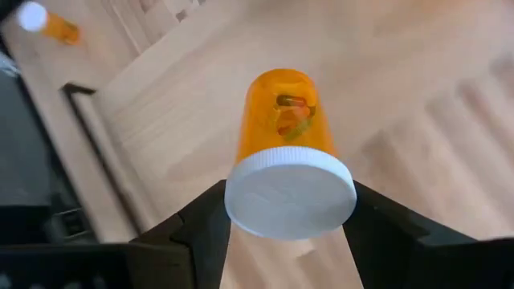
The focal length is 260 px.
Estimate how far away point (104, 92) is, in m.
0.273
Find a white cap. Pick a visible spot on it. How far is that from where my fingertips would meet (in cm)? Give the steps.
Where the fingertips would meet: pixel (287, 188), depth ≈ 10.9 cm
White cap: pixel (291, 195), depth ≈ 8.3 cm
Forward = object depth - fingertip depth = 8.3 - 10.9 = -2.6 cm
Right of the fingertips ≈ -0.1 cm
Down from the fingertips ≈ -0.2 cm
Distance = sqrt(forward^2 + right^2 + down^2) = sqrt((-2.6)^2 + (-0.1)^2 + (-0.2)^2) = 2.6 cm
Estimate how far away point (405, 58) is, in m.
0.211
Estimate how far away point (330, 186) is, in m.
0.081
